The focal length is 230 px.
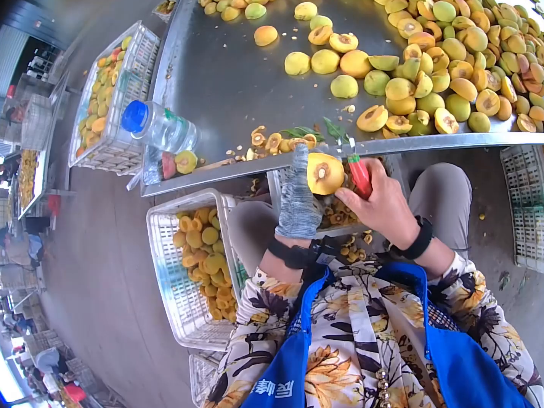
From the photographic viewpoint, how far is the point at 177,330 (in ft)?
2.441

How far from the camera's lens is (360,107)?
0.443m

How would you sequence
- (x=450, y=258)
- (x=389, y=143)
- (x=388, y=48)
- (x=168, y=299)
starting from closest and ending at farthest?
(x=450, y=258) < (x=389, y=143) < (x=388, y=48) < (x=168, y=299)

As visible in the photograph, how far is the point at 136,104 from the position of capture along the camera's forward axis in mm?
380

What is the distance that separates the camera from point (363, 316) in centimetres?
24.9

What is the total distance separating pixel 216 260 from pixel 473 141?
839 millimetres

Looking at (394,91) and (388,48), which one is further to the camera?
(388,48)

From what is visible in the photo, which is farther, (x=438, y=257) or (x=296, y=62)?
(x=296, y=62)

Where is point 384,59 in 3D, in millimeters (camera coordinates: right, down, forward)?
(219, -303, 374)

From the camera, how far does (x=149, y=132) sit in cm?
54.2

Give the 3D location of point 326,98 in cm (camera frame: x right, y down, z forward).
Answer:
(11.4, -23.2, 46.5)

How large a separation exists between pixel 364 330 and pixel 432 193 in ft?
0.934

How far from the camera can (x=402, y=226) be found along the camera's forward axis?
0.260m

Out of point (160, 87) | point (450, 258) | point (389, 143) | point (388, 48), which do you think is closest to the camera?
point (450, 258)

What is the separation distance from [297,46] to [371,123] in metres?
0.314

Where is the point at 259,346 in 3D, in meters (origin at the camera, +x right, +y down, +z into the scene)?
(-0.023, 0.191, 0.274)

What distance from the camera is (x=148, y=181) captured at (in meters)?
0.550

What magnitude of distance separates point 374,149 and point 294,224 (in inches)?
8.07

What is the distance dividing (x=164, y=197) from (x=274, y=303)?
98.2cm

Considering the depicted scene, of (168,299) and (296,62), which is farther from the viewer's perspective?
(168,299)

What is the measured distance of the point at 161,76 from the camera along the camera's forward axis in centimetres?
60.4

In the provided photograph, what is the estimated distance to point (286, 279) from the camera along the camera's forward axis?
0.329 m

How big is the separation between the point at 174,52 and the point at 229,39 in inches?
8.80
